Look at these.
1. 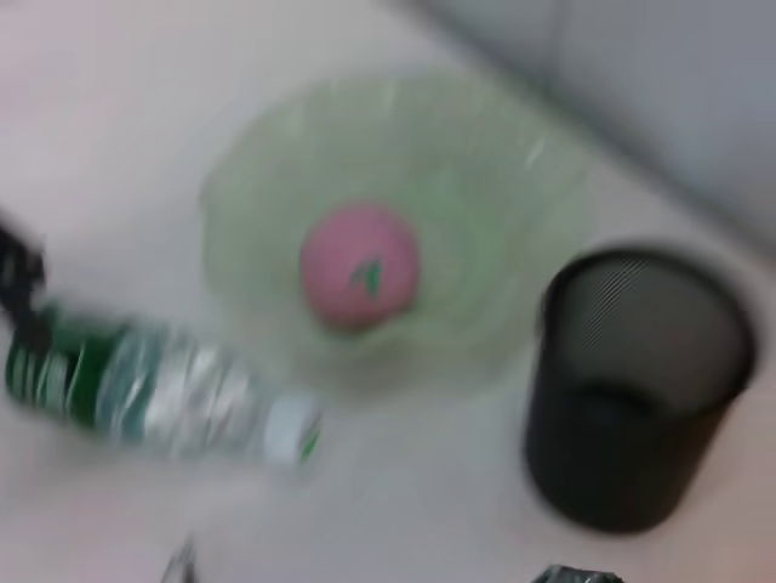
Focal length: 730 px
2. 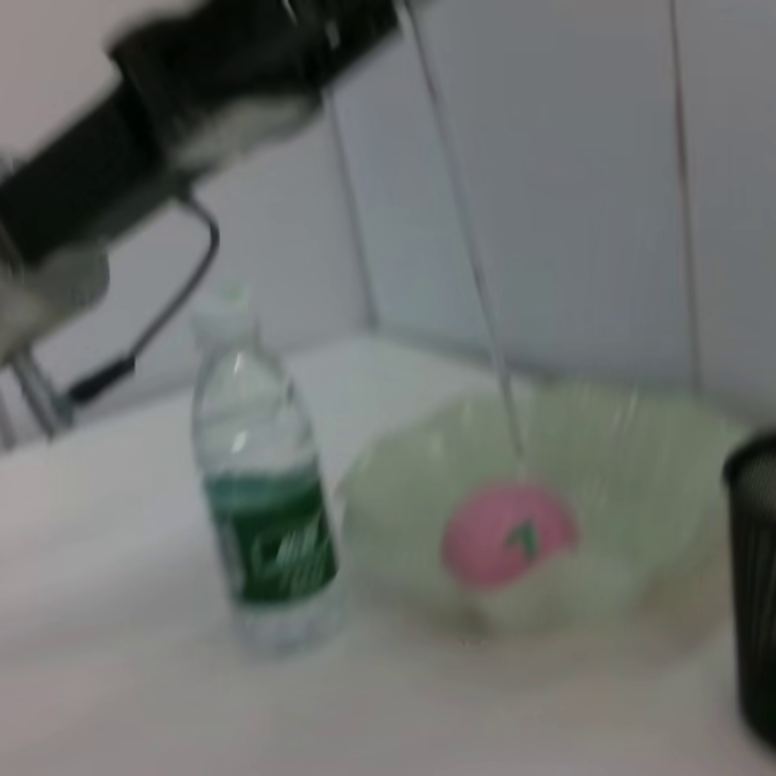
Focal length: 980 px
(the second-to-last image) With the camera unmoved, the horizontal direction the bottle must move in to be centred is right.
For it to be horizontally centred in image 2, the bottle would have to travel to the right.
